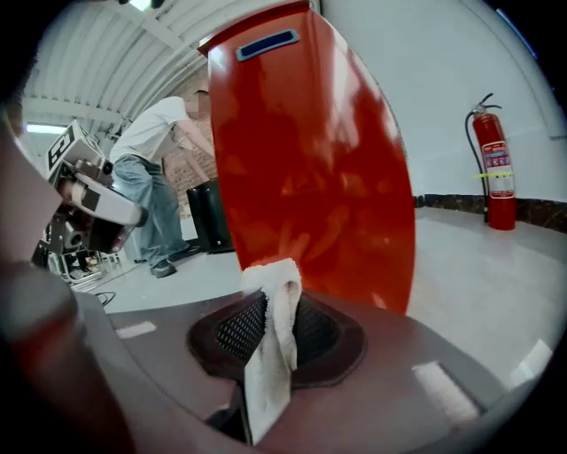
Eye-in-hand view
What depth does the camera see point (218, 242) at?
around 87.7 centimeters
Estimate depth: point (182, 159).
around 134.0 centimeters
I need to know if point (184, 195) is closer than 300 centimeters to the camera. Write 1 for yes and 0 for no.
1
Give me the range from the camera to point (204, 177).
around 129.7 centimeters
